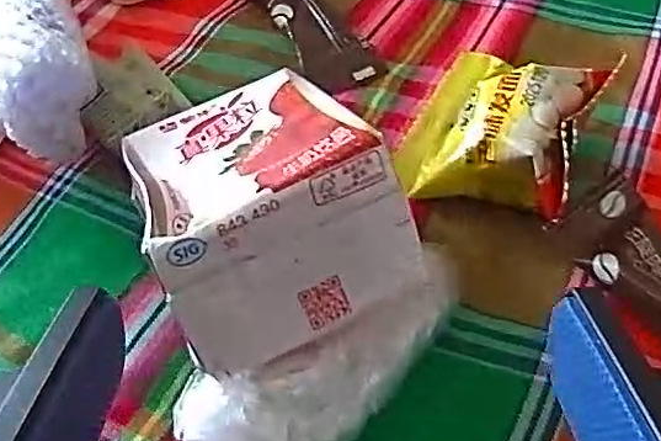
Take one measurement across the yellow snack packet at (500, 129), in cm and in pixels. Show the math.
Physical size ≈ 3.7 cm
Edge pixels: (490, 201), (511, 64)
Apparent size = √((511 − 490)² + (201 − 64)²) = 139 px
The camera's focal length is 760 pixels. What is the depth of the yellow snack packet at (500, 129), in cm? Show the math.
Distance from the camera = focal length × physical size ÷ apparent size = 760 × 3.7 ÷ 139 = 20.2 cm
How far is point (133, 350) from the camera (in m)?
0.181
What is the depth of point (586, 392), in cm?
9.7
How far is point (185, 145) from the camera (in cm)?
18.3
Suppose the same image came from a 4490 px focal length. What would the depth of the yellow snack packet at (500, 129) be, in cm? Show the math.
Distance from the camera = focal length × physical size ÷ apparent size = 4490 × 3.7 ÷ 139 = 119.5 cm
